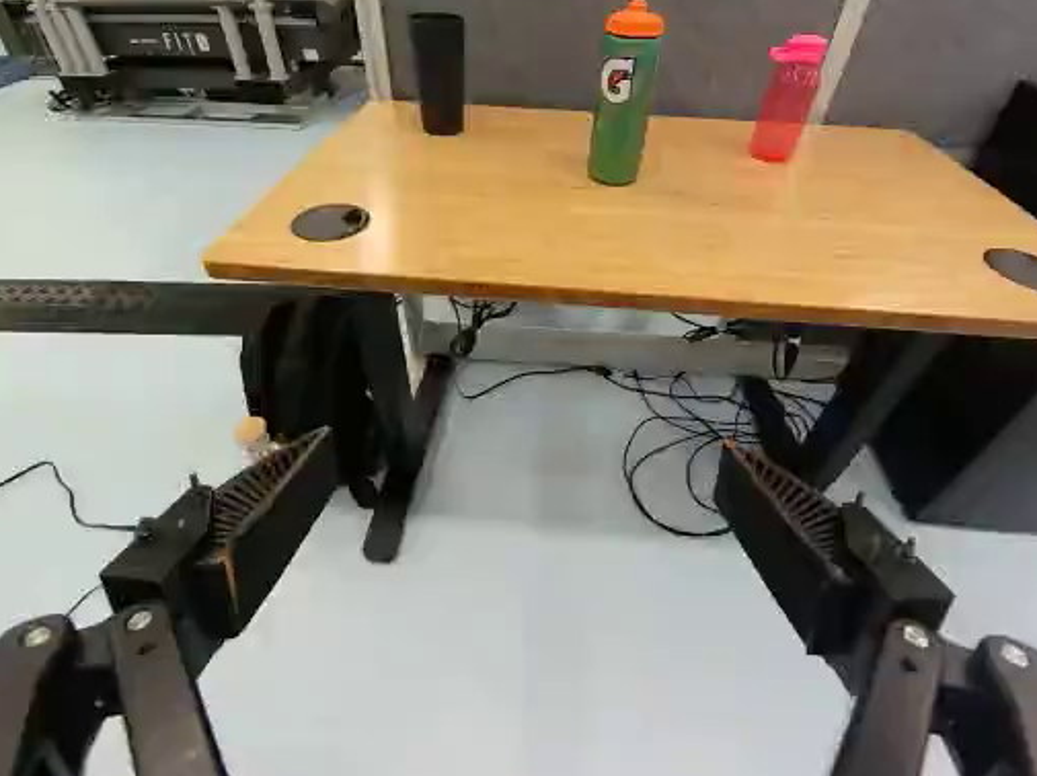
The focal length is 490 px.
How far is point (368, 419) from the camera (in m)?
1.080
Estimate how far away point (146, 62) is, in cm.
262.6
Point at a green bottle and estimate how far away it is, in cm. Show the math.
Position in the image: (621, 124)
Endpoints: (597, 87), (652, 96)
Size in the image = √((652 - 597)² + (96 - 87)²) = 56 px
Real size ≈ 6.9 cm
Distance = focal length × real size / size in the image = 490 × 6.9 / 56 = 60.4 cm
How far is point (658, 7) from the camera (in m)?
0.843
